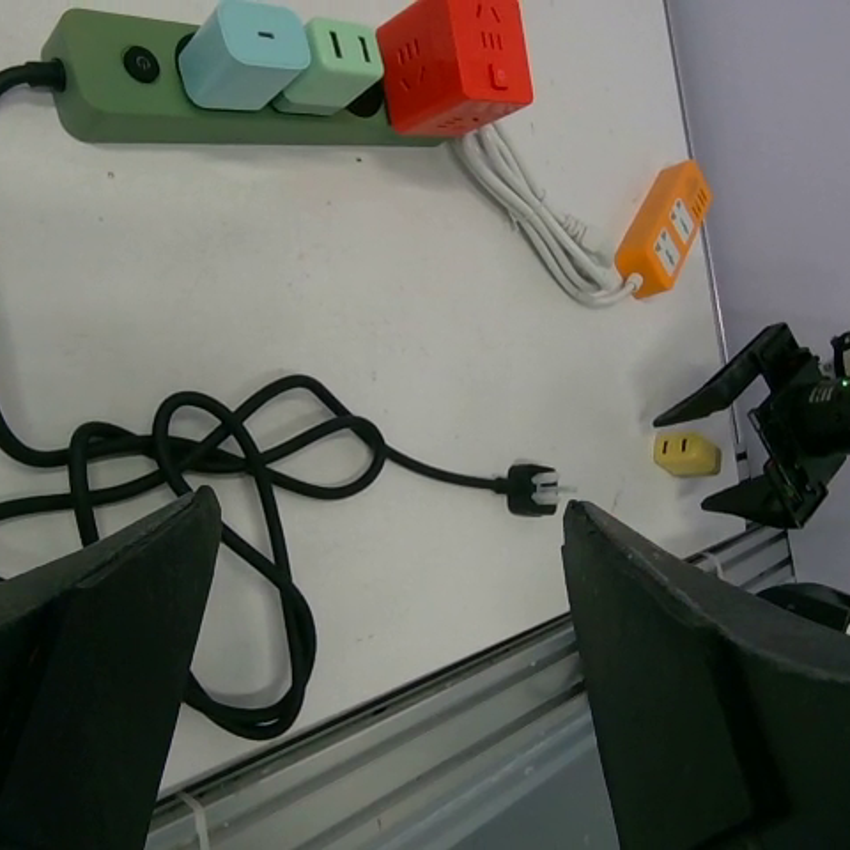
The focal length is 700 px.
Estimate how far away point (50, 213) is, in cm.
30.1
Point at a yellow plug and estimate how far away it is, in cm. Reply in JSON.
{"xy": [686, 454], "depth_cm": 59.2}
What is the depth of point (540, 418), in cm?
51.2
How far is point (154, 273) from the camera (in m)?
0.329
